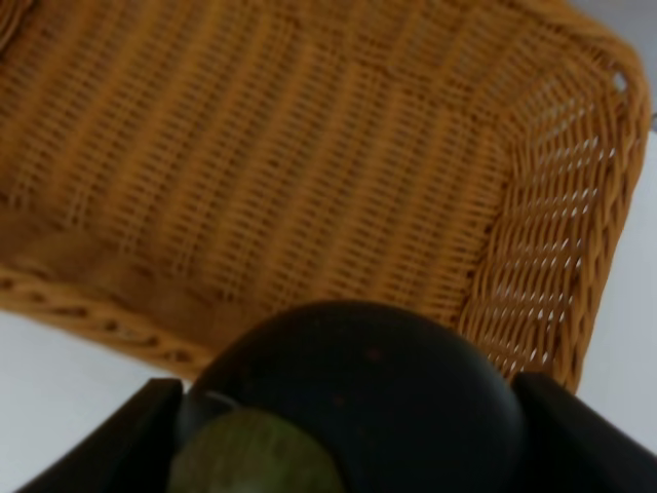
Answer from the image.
What depth does the camera see the spot at 225,177 at (centimeters)?
Answer: roughly 30.5 cm
What depth does the camera see the spot at 188,175 at (centimeters)?
Answer: roughly 30.1 cm
What depth does the camera see the spot at 575,341 at (centimeters)?
Answer: roughly 25.2 cm
What depth does the camera see the spot at 247,262 at (centimeters)?
Answer: roughly 30.0 cm
What depth does the camera see the spot at 243,72 at (centimeters)?
Answer: roughly 31.6 cm
